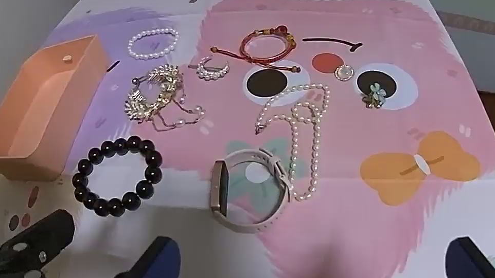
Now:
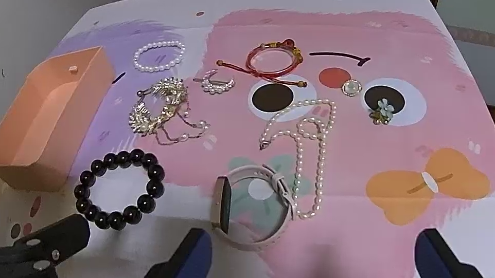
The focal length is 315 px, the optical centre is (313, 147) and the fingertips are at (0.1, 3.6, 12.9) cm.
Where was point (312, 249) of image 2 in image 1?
[309, 230]
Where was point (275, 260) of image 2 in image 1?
[273, 241]
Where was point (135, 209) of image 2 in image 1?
[133, 195]
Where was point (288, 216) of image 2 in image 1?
[284, 198]
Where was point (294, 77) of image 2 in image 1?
[288, 63]
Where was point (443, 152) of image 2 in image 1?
[435, 135]
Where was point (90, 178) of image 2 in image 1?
[87, 166]
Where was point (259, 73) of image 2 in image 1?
[253, 59]
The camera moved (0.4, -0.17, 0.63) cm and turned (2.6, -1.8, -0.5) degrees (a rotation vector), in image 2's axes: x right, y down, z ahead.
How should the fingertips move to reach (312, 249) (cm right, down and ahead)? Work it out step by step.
Match in image 1: (309, 230)
Lens distortion: small
Without the rotation = (309, 230) rotated by (-2.6, 1.8, 0.5) degrees = (318, 245)
Shift in x = 318 - 312 = 6 px, too small to triangulate
Depth by eye ≈ 21.8 cm
Right of the camera ≈ 0.0 cm
Down from the camera ≈ 7.4 cm
From the fingertips = (right, down, depth) - fingertips = (0.0, 7.4, 21.8) - (0.1, 3.6, 12.9) = (-0.1, 3.8, 8.9) cm
Would the fingertips close on that exact spot? no
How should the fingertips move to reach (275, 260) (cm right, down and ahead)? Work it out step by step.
Match in image 1: (273, 241)
Lens distortion: small
Without the rotation = (273, 241) rotated by (-2.6, 1.8, 0.5) degrees = (282, 256)
Shift in x = 282 - 275 = 7 px, too small to triangulate
Depth by eye ≈ 21.3 cm
Right of the camera ≈ -2.7 cm
Down from the camera ≈ 8.0 cm
From the fingertips = (right, down, depth) - fingertips = (-2.7, 8.0, 21.3) - (0.1, 3.6, 12.9) = (-2.8, 4.4, 8.4) cm
Would the fingertips close on that exact spot? no
